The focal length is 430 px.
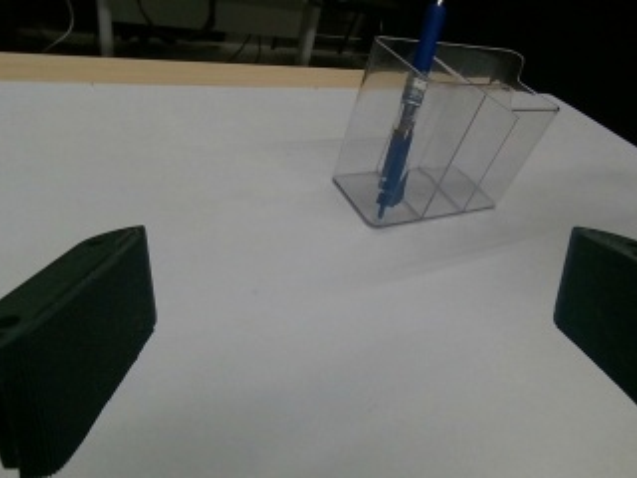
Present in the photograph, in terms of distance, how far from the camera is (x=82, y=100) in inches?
12.31

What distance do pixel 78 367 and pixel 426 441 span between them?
0.155 meters

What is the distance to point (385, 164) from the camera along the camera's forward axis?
10.33 inches

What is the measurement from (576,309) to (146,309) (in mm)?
89

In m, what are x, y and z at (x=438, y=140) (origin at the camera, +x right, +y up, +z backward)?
(0.070, 0.057, -0.249)

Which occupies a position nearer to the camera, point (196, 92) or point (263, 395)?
point (263, 395)

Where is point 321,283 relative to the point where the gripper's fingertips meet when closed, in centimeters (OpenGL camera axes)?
(-1.1, -1.8, -12.3)

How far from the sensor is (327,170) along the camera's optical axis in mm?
321

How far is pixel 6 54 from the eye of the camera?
0.371 meters

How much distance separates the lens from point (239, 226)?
0.253m

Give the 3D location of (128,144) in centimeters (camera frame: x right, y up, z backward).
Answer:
(-12.6, 6.3, -28.6)

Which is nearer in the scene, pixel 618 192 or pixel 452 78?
pixel 452 78

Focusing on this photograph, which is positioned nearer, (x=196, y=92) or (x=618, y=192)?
(x=196, y=92)

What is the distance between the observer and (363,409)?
0.609 feet

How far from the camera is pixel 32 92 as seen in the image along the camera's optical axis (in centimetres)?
30.5

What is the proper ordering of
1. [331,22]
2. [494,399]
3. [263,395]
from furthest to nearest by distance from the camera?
1. [331,22]
2. [494,399]
3. [263,395]

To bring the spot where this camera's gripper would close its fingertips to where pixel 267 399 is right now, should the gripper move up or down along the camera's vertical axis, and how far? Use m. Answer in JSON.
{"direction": "down", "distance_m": 0.060}

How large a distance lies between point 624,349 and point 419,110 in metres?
0.175

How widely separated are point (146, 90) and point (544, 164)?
37.6 cm

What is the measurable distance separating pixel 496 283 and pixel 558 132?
1.090ft

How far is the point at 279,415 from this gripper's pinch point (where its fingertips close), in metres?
0.095

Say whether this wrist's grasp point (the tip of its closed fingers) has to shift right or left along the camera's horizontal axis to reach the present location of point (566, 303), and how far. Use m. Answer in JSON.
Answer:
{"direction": "right", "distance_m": 0.042}

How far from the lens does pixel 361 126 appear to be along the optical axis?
0.271 meters

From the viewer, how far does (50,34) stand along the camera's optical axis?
1.679 metres

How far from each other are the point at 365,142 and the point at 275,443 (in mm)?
181

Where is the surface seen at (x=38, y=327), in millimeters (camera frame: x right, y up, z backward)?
(-40, -13, -61)

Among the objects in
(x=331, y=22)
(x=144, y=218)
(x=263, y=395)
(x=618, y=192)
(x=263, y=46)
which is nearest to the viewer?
(x=263, y=395)
